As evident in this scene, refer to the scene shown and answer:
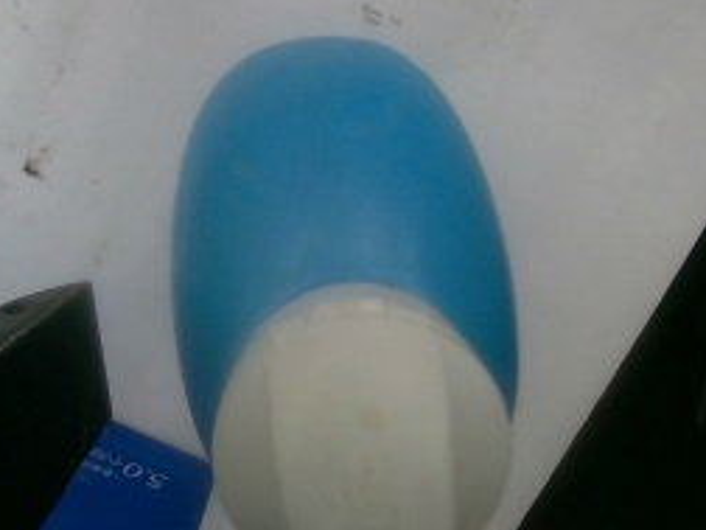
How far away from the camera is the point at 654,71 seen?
0.799 feet

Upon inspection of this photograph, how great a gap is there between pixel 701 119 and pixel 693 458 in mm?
230

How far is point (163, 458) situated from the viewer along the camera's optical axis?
9.97 inches

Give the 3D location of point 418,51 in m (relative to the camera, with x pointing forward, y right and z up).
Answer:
(0.237, 0.025, 0.082)

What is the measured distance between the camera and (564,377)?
26.9 cm

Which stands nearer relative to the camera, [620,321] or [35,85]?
[35,85]

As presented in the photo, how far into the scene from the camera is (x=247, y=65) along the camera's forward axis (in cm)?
23.2

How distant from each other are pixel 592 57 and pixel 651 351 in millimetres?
199

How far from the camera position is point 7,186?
0.239 metres

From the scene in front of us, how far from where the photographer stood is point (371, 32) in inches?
9.24

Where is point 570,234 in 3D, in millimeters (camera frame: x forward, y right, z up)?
(256, 90, 13)

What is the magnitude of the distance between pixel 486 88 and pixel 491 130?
0.054ft

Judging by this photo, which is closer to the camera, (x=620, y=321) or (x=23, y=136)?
(x=23, y=136)

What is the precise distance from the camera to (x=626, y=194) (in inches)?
9.98

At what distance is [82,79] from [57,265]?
0.074 m

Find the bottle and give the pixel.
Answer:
(343, 211)

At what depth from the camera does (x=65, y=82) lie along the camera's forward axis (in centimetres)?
23.2

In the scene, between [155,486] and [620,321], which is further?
[620,321]
